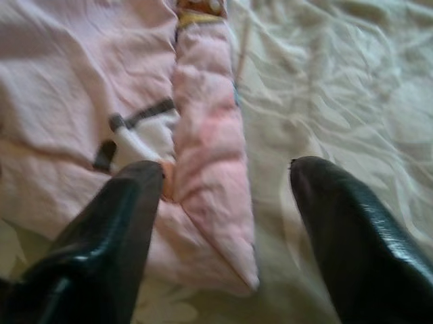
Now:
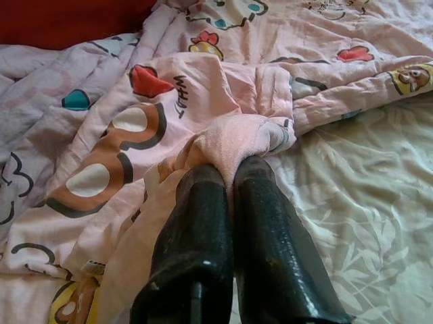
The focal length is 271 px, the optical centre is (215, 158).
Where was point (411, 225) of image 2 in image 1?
[401, 44]
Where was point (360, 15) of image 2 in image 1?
out of view
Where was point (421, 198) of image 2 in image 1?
[412, 15]
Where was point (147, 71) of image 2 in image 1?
out of view
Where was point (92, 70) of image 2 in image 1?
out of view
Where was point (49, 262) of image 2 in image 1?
out of view
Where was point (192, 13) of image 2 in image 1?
out of view
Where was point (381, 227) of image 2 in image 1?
[366, 45]
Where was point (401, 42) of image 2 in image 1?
out of view
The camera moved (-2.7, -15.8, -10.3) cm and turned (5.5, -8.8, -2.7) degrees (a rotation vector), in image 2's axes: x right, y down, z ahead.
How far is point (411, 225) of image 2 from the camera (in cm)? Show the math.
In image 1: (401, 44)
Lens distortion: small
Without the rotation = (401, 44) rotated by (-5.5, 8.8, 2.7) degrees = (467, 72)
Shift in y = 72 - 225 = -153 px
Pixels from centre = 72 - 158 = -86 px
Depth = (focal length * move down - pixels from centre * move ahead) / shift = (271 * (-15.8) - (-86) * (-10.3)) / (-153) = (-4281.8 - 885.8) / (-153) = -5167.6 / (-153) = 33.8 cm
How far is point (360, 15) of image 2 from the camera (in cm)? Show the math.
In image 1: out of view, so can't triangulate
Depth by eye ~ 57.0 cm
